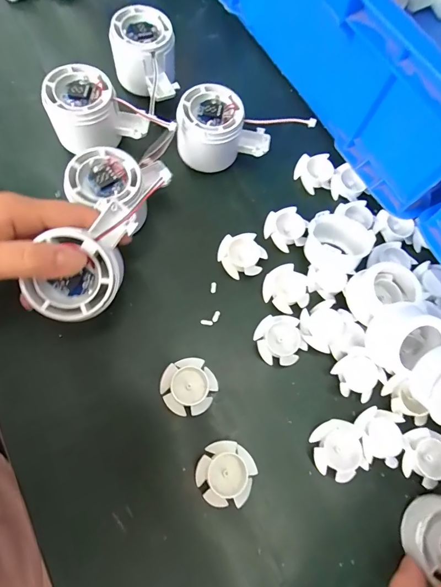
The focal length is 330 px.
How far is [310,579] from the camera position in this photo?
22.7 cm

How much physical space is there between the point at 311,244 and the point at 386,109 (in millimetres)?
128

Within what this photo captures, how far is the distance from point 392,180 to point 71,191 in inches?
11.08

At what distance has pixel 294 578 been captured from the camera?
0.742 ft

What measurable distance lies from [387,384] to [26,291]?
0.900ft

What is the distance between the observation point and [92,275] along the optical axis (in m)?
0.214

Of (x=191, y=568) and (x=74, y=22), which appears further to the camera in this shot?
(x=74, y=22)

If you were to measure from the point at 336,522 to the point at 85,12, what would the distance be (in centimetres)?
57.4

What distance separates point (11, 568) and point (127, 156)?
1.224 feet

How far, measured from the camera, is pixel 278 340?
0.902 ft

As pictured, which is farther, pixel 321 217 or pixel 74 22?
pixel 74 22

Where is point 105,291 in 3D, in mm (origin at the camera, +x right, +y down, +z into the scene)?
(-74, -1, 214)

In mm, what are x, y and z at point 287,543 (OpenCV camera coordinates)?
(47, 175, 234)

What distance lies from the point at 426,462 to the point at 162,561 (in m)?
0.207

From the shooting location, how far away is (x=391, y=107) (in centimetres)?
27.8

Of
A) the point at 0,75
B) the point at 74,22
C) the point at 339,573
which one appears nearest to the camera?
the point at 339,573

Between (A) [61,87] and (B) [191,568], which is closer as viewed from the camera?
(B) [191,568]

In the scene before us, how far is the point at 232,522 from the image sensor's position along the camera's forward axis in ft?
0.760

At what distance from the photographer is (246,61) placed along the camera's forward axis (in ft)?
1.281

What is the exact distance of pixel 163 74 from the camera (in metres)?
0.329

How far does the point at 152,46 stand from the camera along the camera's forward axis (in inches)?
12.06

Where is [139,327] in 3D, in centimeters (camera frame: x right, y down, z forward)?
(-6.4, 2.7, 26.4)

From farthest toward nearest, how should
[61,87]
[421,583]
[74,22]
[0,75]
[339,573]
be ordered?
[74,22] → [0,75] → [61,87] → [339,573] → [421,583]
